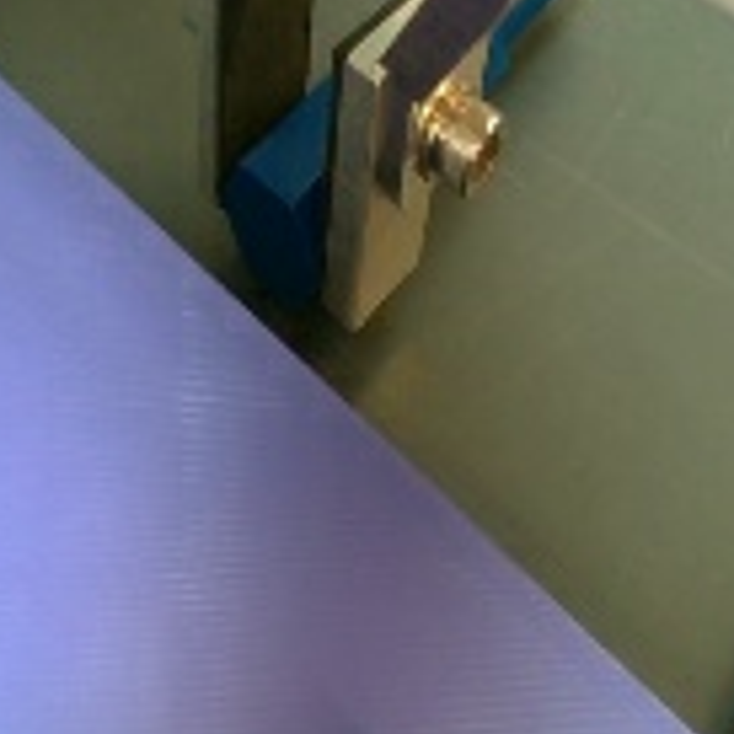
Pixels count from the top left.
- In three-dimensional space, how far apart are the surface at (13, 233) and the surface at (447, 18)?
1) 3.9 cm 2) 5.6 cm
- 2
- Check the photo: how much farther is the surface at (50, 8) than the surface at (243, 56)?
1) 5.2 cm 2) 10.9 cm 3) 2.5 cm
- 1
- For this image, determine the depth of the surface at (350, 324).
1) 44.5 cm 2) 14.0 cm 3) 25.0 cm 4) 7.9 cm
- 2
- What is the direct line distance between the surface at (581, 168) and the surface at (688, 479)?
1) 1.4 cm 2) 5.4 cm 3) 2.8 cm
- 2
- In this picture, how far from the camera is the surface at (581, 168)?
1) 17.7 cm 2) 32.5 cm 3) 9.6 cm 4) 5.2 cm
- 1
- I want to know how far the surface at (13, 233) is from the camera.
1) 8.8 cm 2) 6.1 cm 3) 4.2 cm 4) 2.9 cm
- 1
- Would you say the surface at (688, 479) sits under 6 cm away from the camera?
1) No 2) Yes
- 1
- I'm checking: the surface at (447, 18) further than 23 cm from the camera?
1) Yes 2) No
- 2
